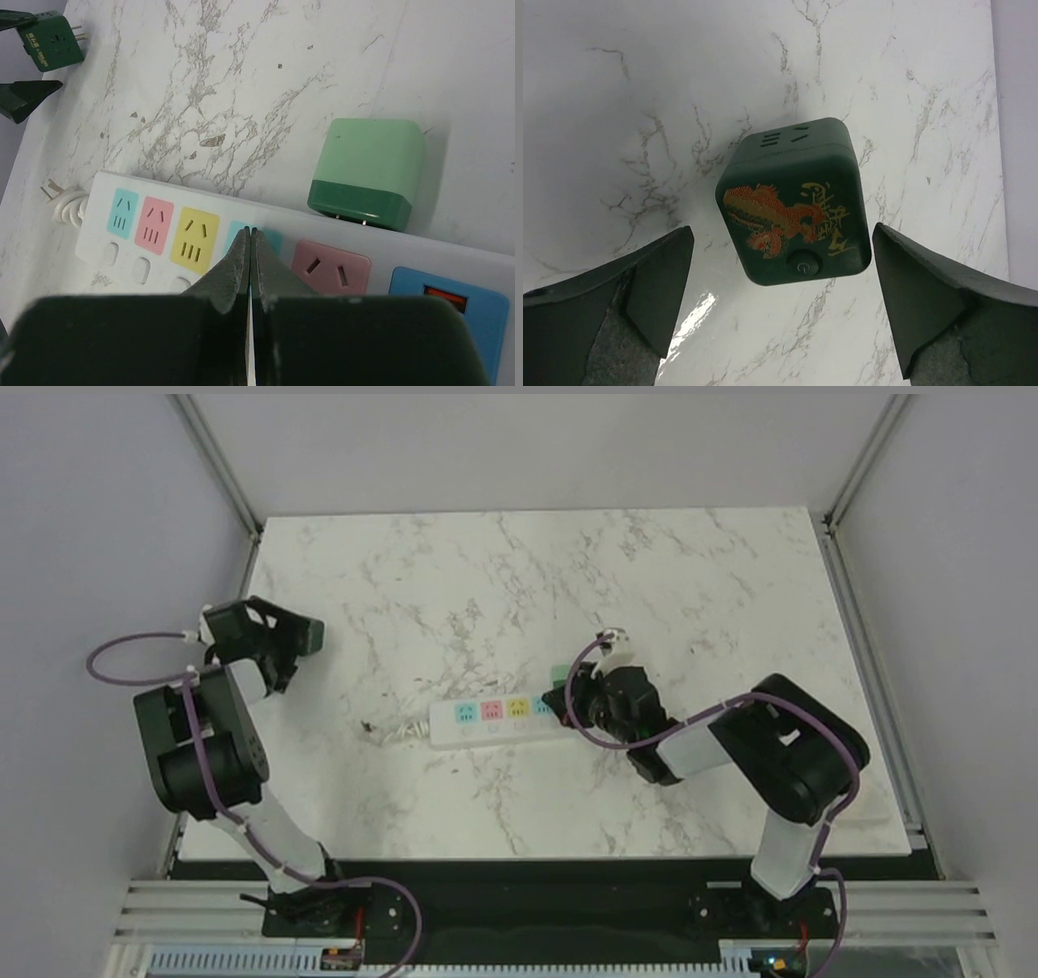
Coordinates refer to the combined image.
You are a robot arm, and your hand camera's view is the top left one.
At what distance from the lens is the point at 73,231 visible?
34.5cm

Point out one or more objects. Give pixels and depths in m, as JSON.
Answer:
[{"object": "socket", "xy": [332, 270], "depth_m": 0.128}]

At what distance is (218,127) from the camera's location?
23.4cm

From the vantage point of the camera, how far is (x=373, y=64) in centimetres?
16.9

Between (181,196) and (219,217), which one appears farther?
(181,196)

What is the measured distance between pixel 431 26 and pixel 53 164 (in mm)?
452

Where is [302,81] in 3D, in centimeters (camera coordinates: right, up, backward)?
(2.9, 7.0, -19.5)

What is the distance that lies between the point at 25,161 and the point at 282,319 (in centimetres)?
59.7

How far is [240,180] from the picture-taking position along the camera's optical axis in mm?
210

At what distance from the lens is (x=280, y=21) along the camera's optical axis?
217 mm

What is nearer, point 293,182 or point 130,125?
point 293,182

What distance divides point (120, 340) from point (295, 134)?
0.17 meters

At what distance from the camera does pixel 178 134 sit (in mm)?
262

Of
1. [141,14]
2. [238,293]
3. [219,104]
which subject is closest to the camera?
[238,293]

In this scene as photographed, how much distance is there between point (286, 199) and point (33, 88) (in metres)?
0.43

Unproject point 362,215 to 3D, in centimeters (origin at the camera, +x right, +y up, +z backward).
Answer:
(4.3, -0.9, -12.8)

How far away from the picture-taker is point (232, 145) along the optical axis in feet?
0.73

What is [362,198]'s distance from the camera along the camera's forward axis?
13.0 cm
